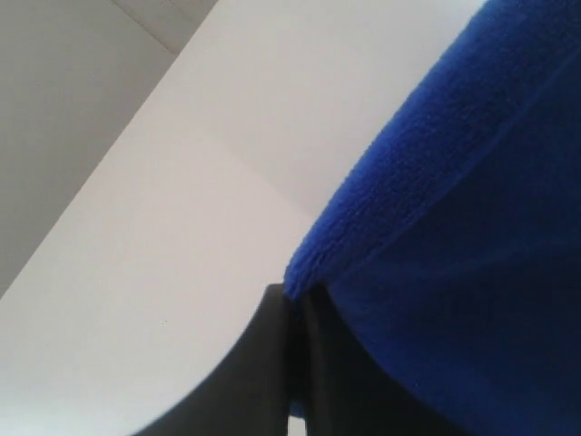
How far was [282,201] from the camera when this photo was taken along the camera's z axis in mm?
283

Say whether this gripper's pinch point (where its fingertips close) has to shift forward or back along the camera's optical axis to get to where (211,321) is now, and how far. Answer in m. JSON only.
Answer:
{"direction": "forward", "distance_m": 0.160}

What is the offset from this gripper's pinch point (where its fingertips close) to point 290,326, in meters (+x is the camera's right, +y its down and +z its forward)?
(-0.001, -0.005, -0.025)

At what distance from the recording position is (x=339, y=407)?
65 mm

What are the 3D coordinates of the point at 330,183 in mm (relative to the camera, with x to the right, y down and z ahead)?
(25, -9, 269)

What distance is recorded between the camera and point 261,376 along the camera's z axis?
0.074 metres

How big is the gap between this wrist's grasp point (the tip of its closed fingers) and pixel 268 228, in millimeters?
163

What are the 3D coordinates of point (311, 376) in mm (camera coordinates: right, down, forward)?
(4, 32, 80)

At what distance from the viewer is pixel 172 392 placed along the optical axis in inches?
10.87

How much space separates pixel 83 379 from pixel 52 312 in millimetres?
69

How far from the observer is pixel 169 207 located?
332 mm

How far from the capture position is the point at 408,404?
0.219 feet

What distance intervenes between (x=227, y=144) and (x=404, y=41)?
0.138 metres

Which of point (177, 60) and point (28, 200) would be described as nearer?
point (177, 60)

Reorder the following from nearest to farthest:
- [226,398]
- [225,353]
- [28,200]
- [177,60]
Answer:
[226,398] → [225,353] → [177,60] → [28,200]

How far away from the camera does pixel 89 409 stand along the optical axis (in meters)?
0.305

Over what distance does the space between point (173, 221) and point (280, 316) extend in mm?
243

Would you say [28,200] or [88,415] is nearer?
[88,415]

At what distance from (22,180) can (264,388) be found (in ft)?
1.680

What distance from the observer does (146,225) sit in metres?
0.337

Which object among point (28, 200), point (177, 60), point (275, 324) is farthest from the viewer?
point (28, 200)

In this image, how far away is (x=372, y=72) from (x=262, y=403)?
249 millimetres

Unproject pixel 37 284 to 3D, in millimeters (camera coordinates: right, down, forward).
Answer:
(-211, 73, 379)

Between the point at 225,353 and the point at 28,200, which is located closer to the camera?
the point at 225,353

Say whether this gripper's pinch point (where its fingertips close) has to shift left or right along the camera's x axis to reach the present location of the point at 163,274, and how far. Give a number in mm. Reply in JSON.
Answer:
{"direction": "left", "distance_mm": 89}

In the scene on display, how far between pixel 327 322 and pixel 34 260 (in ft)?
1.243

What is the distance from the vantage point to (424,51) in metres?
0.269
